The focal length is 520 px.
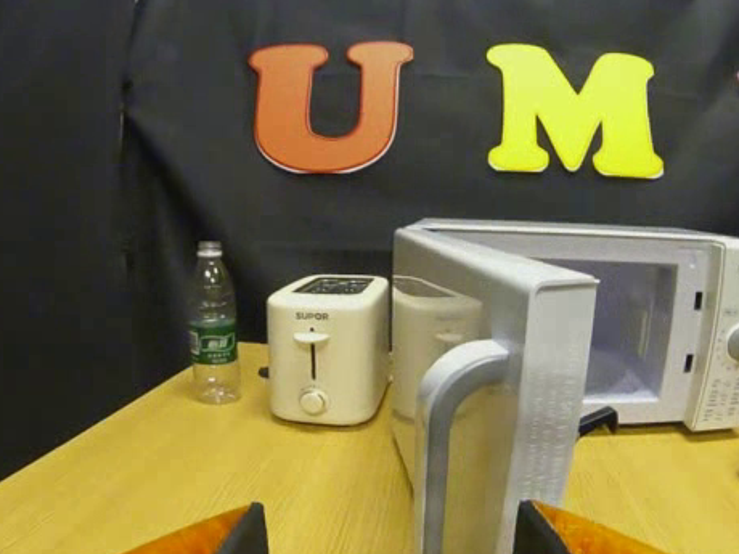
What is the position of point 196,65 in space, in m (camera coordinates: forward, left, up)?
(0.904, 0.349, 0.478)

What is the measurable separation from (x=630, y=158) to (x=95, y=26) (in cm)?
105.8

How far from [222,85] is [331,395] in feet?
2.362

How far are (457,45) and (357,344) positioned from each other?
696 millimetres

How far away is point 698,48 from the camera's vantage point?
31.56 inches

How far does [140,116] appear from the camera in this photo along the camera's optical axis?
90.5 cm

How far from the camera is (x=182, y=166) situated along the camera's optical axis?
921mm

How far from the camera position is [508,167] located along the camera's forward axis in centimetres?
88.0

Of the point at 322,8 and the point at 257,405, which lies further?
the point at 322,8

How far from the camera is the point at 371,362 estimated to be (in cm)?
54.0

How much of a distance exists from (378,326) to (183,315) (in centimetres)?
55.6

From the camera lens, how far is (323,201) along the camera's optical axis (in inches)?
36.06

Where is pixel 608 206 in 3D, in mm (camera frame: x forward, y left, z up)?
(856, -432, 149)

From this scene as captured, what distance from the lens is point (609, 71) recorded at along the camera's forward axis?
839mm

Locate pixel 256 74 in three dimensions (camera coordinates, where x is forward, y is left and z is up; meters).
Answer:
(0.908, 0.224, 0.443)

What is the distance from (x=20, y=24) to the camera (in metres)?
0.622

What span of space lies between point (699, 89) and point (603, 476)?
0.875 meters

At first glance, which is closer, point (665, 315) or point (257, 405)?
point (665, 315)

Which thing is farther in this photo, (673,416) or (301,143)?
(301,143)

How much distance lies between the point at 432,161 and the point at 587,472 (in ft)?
2.146

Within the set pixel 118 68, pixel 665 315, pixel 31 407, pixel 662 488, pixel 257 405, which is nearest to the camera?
pixel 662 488

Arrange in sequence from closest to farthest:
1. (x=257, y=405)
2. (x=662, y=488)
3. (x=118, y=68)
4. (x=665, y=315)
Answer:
(x=662, y=488) < (x=665, y=315) < (x=257, y=405) < (x=118, y=68)

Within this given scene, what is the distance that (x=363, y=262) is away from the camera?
3.014 feet
